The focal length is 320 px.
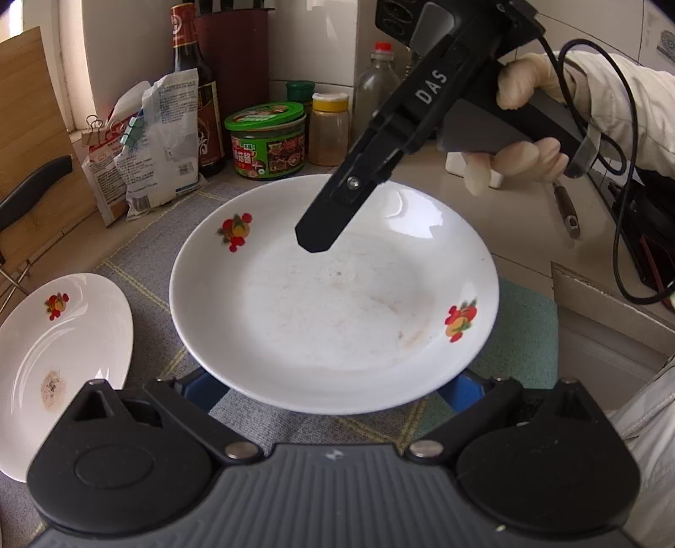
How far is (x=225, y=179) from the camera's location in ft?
1.243

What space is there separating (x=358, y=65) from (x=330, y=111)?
0.090 metres

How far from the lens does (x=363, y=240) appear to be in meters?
0.202

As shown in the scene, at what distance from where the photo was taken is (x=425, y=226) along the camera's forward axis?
7.33 inches

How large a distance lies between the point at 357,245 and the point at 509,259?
18.9cm

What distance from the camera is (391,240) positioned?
19.6cm

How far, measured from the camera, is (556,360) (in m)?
0.199

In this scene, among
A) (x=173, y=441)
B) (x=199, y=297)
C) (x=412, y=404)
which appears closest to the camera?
(x=173, y=441)

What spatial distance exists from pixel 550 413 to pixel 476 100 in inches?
5.98

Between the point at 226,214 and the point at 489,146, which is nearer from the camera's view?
the point at 489,146

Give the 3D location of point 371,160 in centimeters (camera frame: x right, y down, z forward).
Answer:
(1.4, -4.5, 11.2)

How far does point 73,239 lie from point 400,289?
0.390m

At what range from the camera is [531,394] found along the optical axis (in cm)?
7.9

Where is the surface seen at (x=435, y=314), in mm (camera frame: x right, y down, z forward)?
(51, 17, 153)

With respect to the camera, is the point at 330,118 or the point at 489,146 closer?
the point at 489,146

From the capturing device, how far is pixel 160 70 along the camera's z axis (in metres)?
0.324

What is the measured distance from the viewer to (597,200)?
0.439 meters

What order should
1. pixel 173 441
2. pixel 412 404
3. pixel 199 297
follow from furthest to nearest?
pixel 412 404 → pixel 199 297 → pixel 173 441

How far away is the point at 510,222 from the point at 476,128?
0.237 metres

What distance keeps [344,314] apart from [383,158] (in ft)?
0.272

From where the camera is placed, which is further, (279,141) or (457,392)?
(279,141)

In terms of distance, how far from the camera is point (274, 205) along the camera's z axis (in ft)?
0.670

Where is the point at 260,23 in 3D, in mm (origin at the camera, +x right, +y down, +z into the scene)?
(-104, -363, 322)
